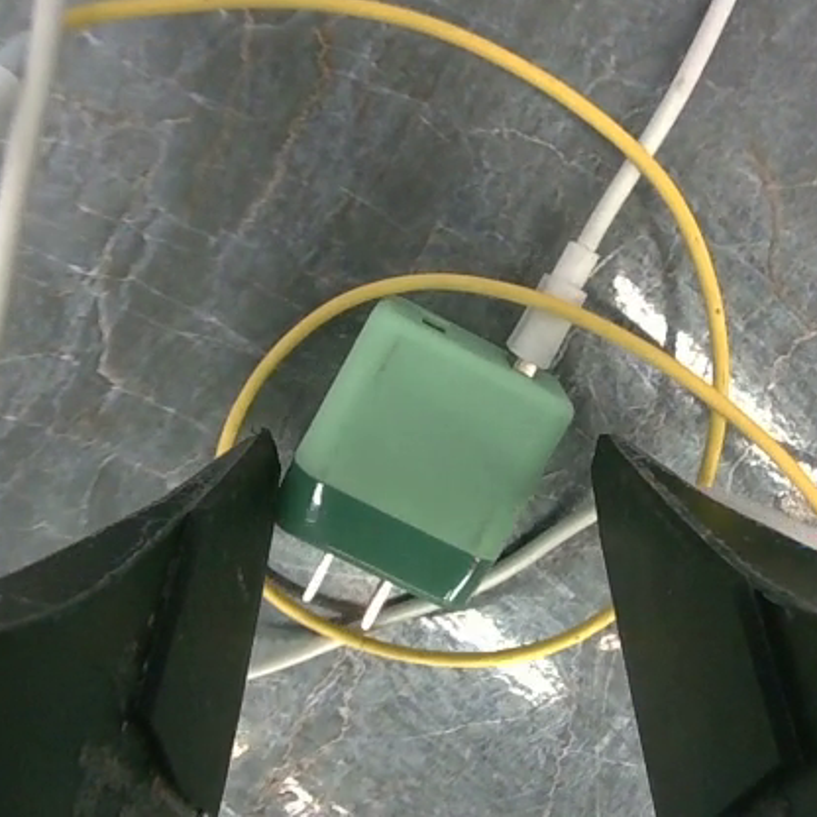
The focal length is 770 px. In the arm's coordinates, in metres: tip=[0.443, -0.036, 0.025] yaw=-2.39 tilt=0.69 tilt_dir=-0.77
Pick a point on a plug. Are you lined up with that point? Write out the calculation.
Plug: at (421, 458)
Where the gripper would land if lowered vertically: (436, 454)
Offset right in the image: about -0.002 m
Offset up in the image: about 0.006 m
Image right, in the arm's axes = (cos(yaw), sin(yaw)) = (cos(-2.39), sin(-2.39)) = (-0.731, -0.683)
Image up, in the arm's axes = (-sin(yaw), cos(yaw)) = (0.683, -0.731)
Move = offset right * image right + offset up * image up = -0.002 * (-0.731, -0.683) + 0.006 * (0.683, -0.731) = (0.006, -0.003) m
Goal = tip + move = (0.443, -0.036) + (0.006, -0.003) = (0.449, -0.039) m
Length of the move = sqrt(0.006^2 + (-0.003)^2) = 0.007 m
Lined up (within 0.02 m)? 0.007 < 0.02, so yes
